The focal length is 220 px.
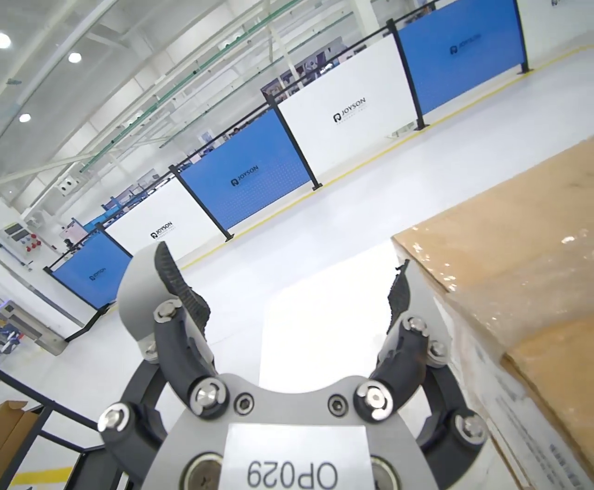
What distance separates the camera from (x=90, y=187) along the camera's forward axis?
6.588m

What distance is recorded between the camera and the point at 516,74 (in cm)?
251.1

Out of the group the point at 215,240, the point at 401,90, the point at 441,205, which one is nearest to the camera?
the point at 441,205

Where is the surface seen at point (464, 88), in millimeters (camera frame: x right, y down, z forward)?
(2117, -1960, 2498)

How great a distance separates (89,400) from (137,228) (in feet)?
6.901

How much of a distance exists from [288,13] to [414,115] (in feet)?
23.672

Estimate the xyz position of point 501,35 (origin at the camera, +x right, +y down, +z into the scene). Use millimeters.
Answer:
(2438, -2464, 2174)

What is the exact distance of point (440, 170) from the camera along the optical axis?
1817 millimetres

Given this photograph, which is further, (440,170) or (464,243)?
(440,170)

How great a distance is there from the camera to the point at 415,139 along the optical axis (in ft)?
8.477

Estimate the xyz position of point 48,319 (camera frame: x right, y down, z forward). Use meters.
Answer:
(-3.758, 1.070, 3.204)

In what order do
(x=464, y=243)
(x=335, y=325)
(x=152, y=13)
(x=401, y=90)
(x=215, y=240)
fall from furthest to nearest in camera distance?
(x=152, y=13) → (x=215, y=240) → (x=401, y=90) → (x=335, y=325) → (x=464, y=243)

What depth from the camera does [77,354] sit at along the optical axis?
2.874 meters

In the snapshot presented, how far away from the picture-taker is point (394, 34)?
7.219 feet

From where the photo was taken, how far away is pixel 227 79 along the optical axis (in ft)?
23.176

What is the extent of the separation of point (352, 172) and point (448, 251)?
2862mm

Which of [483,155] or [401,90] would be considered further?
[401,90]

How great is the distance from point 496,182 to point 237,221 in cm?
274.1

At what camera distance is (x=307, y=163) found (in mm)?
2848

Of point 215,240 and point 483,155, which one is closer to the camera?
point 483,155

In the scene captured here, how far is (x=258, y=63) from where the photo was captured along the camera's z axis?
700.8 centimetres

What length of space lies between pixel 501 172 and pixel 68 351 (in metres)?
5.550

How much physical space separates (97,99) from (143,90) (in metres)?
1.492
